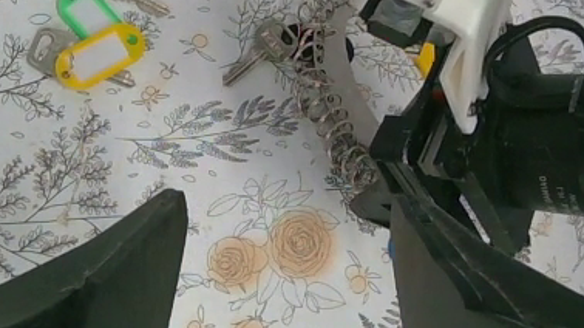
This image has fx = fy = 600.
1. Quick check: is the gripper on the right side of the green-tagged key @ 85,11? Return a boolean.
True
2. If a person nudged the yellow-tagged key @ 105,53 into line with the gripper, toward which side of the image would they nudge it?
Right.
